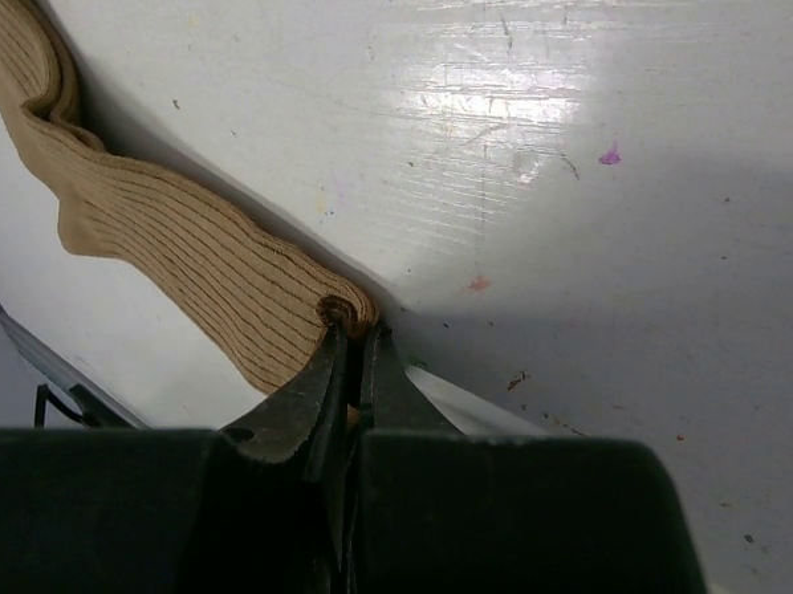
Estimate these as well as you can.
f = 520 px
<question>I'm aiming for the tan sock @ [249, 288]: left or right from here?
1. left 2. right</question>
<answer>1</answer>
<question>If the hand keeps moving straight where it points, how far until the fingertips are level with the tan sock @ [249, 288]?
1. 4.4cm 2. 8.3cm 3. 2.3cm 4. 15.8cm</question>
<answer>3</answer>
